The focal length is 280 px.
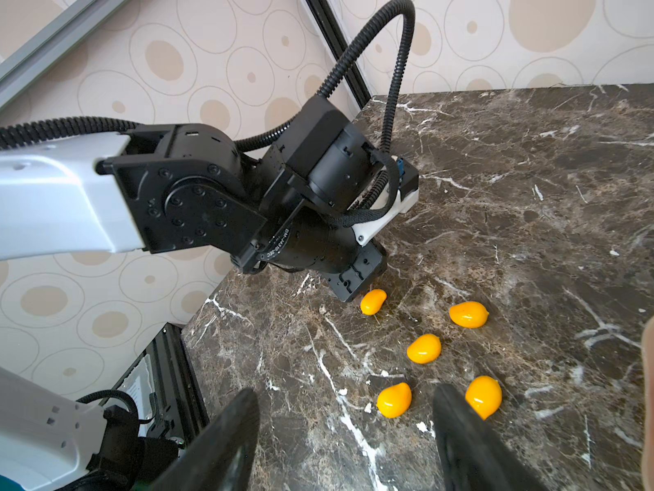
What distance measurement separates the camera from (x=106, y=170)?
0.495 feet

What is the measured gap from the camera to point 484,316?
278 mm

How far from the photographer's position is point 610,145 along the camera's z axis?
1.011 feet

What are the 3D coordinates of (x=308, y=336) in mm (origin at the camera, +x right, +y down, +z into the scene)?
(-26, 128, 419)

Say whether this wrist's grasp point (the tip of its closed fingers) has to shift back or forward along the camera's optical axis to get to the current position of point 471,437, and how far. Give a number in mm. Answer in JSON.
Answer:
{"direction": "back", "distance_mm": 27}

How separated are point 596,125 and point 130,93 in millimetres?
728

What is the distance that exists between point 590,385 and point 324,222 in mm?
262

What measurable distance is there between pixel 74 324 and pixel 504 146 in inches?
32.81

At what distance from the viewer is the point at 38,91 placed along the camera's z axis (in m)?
0.453

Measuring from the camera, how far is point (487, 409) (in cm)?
23.7

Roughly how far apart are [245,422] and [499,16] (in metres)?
0.579

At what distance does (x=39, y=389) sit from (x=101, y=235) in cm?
24.1

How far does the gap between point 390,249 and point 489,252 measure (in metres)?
0.136

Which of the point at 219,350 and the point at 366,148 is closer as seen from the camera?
the point at 366,148

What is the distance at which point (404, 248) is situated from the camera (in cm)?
40.3

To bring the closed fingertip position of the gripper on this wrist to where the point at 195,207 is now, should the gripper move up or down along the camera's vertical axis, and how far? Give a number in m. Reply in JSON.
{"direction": "up", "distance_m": 0.070}

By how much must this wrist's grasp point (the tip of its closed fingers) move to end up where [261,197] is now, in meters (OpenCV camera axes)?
(-0.051, -0.080, 0.099)

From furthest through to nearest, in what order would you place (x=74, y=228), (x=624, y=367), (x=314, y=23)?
(x=314, y=23) → (x=624, y=367) → (x=74, y=228)

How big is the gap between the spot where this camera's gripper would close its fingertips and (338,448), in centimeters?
27.2

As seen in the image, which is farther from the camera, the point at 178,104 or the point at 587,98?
the point at 178,104

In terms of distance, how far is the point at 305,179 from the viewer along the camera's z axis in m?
0.197

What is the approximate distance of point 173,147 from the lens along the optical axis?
0.546ft

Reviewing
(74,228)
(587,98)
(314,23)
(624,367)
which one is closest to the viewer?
(74,228)

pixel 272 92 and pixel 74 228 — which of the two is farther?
pixel 272 92

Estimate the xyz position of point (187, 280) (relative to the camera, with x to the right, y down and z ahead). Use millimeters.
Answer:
(-325, 76, 670)

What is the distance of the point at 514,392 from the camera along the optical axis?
0.245 m

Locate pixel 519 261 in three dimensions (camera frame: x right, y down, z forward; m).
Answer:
(0.223, 0.017, 0.301)
